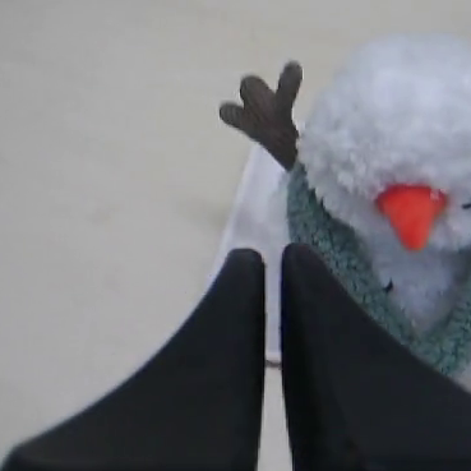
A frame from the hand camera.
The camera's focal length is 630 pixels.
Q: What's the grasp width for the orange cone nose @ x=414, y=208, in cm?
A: 2.6 centimetres
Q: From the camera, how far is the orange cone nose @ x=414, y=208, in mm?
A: 275 millimetres
